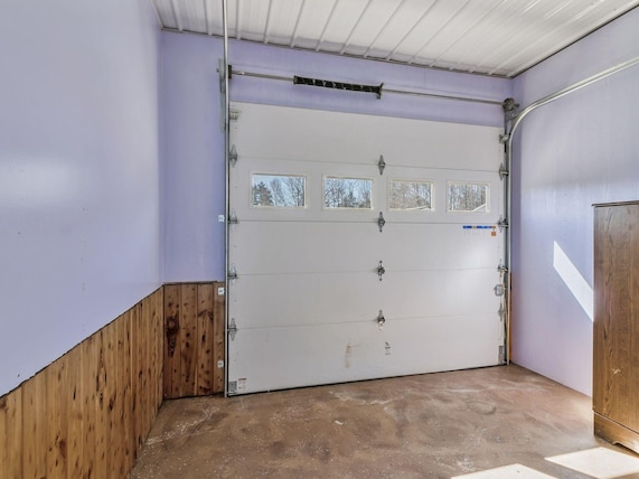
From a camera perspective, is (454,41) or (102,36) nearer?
(102,36)

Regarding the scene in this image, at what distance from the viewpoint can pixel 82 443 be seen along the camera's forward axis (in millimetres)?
1300

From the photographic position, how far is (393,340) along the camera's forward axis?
10.8 ft

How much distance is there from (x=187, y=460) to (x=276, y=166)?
225 centimetres

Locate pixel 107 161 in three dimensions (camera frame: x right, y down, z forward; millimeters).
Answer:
(-970, -357, 1542)

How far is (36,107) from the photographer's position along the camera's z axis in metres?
0.98

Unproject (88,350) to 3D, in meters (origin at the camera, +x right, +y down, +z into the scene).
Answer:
(-0.91, 0.44, 1.32)

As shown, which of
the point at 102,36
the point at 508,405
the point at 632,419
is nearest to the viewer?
the point at 102,36

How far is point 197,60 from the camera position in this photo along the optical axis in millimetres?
2904

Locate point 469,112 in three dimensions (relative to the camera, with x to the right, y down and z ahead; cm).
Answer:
(158, -134, 354)

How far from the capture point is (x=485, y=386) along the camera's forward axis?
3061 mm

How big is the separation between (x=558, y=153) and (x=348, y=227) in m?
2.06

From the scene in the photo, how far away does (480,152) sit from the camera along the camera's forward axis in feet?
11.5

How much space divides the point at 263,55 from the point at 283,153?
91 centimetres

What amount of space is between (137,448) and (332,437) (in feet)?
4.03

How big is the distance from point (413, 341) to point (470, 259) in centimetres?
105

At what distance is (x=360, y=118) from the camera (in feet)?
10.4

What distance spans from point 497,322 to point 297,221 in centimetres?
240

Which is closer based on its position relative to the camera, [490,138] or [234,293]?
[234,293]

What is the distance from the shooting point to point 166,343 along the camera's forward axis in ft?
9.31

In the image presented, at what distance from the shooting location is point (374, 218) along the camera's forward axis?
322cm

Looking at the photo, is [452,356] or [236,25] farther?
[452,356]

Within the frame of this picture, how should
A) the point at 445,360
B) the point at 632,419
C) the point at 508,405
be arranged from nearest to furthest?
the point at 632,419 < the point at 508,405 < the point at 445,360
